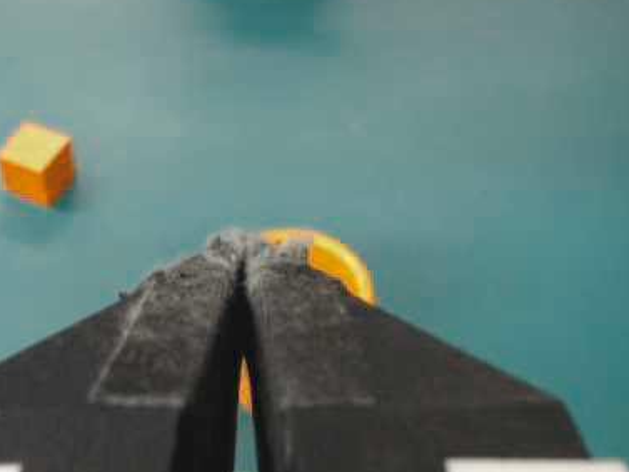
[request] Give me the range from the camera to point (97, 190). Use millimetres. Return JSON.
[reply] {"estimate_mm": 507}
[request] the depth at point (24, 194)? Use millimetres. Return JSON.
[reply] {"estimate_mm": 499}
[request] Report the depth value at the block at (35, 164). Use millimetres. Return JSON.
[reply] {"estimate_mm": 482}
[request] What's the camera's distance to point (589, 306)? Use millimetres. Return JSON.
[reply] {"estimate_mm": 487}
